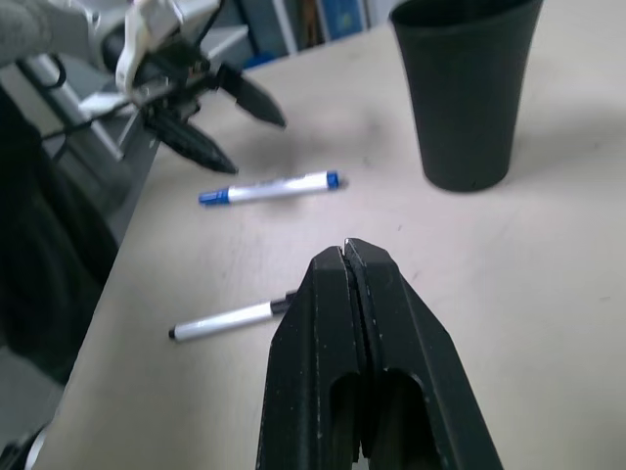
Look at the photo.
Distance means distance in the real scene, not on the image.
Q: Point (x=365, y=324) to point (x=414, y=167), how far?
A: 26.7 cm.
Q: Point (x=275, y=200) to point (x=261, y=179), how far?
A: 4.1 cm.
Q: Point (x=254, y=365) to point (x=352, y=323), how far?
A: 17.1 cm.
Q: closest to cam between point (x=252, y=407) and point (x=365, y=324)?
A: Point (x=365, y=324).
